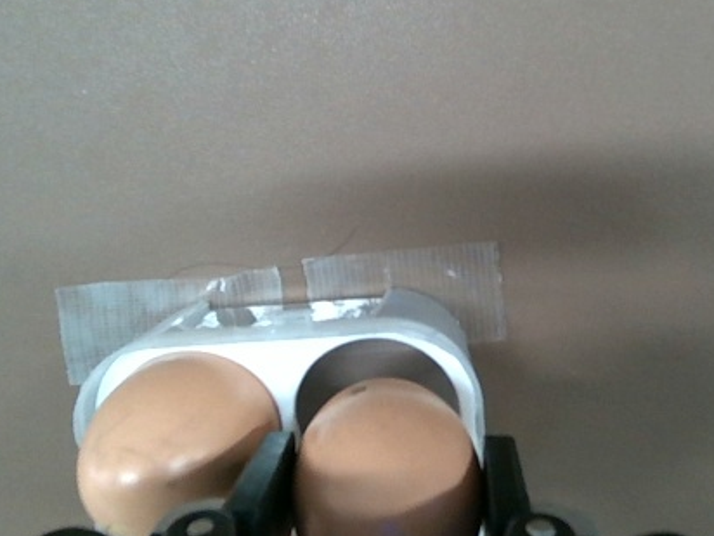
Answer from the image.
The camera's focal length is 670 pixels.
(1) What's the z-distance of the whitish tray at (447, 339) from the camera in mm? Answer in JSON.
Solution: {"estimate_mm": 168}
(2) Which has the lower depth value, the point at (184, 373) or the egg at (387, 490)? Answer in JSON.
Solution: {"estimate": "egg at (387, 490)"}
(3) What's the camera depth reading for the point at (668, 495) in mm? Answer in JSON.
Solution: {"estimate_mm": 204}
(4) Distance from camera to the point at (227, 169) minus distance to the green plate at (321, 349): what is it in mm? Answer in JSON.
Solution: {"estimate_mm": null}
